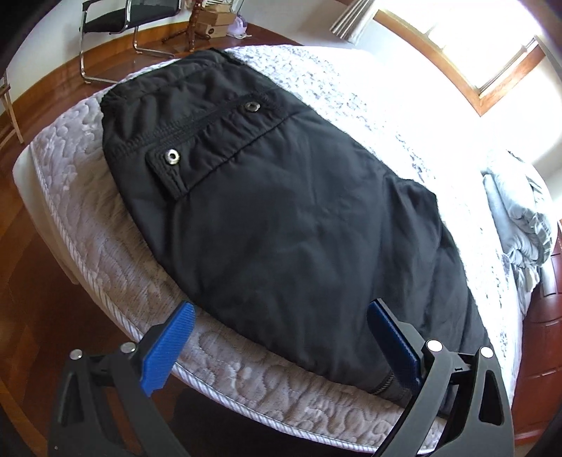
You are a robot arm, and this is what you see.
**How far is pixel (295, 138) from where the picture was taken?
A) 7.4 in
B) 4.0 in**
A

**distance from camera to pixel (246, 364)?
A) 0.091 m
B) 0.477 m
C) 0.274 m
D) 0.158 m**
D

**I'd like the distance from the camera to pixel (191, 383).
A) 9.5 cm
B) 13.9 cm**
B

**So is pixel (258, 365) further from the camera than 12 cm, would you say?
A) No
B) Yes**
B

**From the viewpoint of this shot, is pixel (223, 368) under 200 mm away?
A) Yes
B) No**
A

